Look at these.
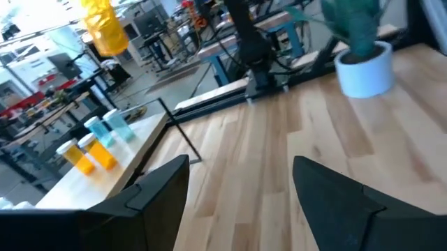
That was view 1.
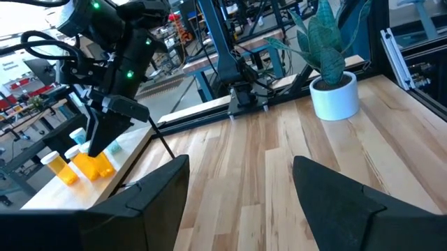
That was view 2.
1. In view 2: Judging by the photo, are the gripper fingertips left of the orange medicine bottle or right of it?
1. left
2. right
2.
